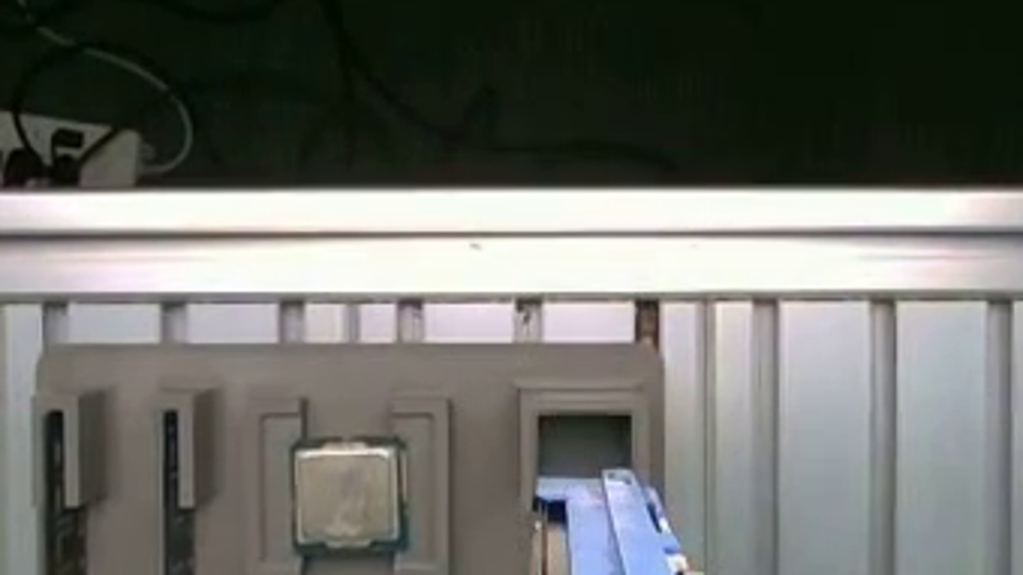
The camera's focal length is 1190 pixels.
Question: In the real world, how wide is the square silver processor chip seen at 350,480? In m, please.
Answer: 0.034 meters

